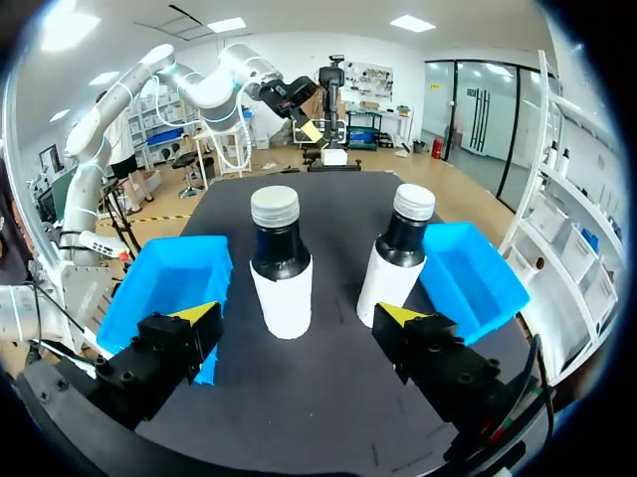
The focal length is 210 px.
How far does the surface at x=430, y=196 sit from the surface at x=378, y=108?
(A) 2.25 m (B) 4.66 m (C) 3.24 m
(B)
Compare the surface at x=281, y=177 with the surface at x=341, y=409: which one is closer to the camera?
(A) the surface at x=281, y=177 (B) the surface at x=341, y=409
(B)
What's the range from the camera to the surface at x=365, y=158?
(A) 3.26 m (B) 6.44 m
(A)
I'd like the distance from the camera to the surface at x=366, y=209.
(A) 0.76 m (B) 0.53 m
(B)
